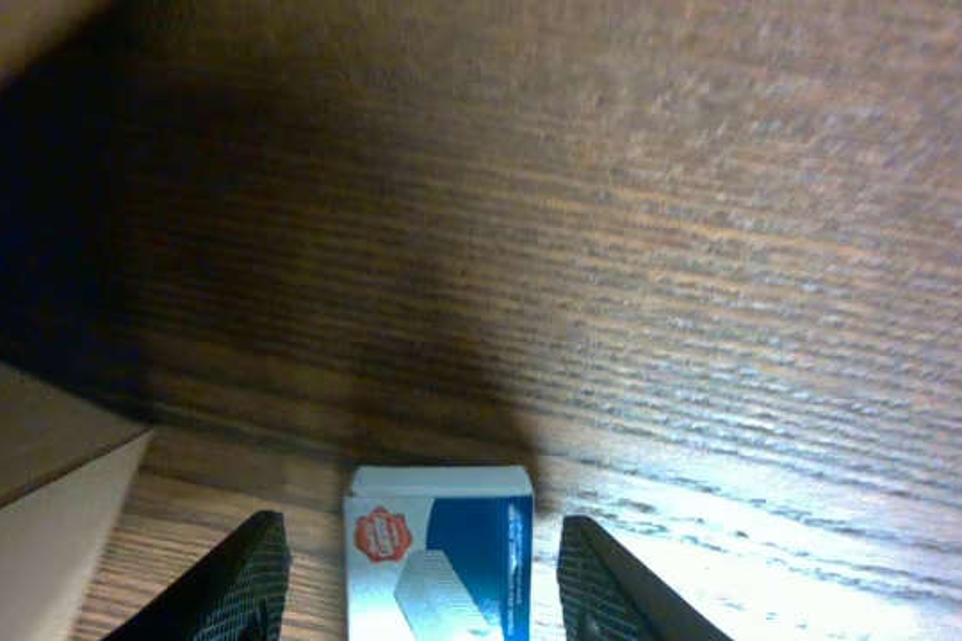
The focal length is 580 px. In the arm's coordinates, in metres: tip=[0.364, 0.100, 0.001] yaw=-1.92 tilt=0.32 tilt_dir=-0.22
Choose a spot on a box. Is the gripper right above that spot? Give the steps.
Box: at (437, 519)
Going straight down, the gripper lands at: (417, 531)
Error right in the image ≈ 0.004 m
Error up in the image ≈ 0.005 m
Image right, in the arm's axes = (cos(yaw), sin(yaw)) = (cos(-1.92), sin(-1.92)) = (-0.342, -0.940)
Image up, in the arm's axes = (-sin(yaw), cos(yaw)) = (0.940, -0.342)
Move = error right · image right + error up · image up = 0.004 · (-0.342, -0.940) + 0.005 · (0.940, -0.342) = (0.003, -0.005) m
Target = tip + move = (0.364, 0.100) + (0.003, -0.005) = (0.367, 0.095) m
Length of the move = √(0.003² + (-0.005)²) = 0.006 m
Lined up (within 0.02 m)? 0.006 < 0.02, so yes
